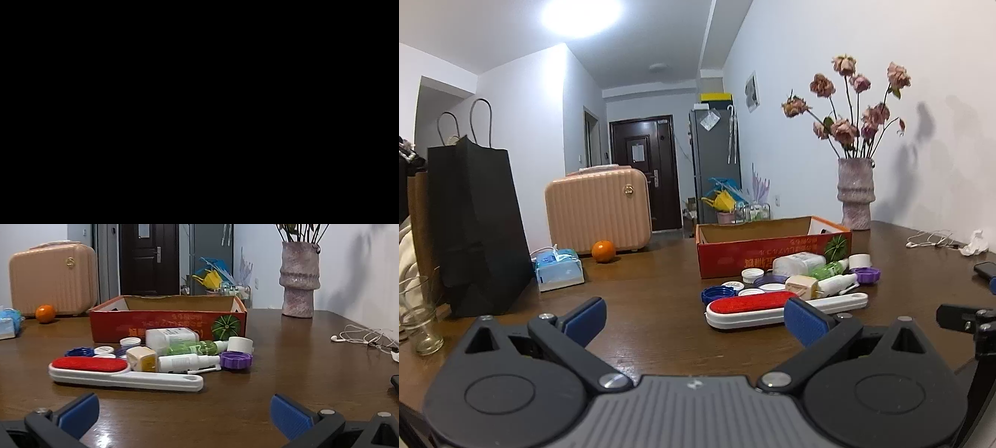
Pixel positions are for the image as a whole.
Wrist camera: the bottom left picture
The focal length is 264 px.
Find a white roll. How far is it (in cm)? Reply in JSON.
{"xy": [240, 344], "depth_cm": 43.4}
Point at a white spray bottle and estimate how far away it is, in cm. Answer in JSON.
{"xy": [189, 361], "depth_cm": 39.0}
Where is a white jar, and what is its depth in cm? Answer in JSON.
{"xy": [171, 336], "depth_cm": 44.6}
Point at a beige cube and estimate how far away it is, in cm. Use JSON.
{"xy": [142, 359], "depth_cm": 36.4}
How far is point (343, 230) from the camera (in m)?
0.759
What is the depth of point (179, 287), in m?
4.998
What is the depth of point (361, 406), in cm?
28.0
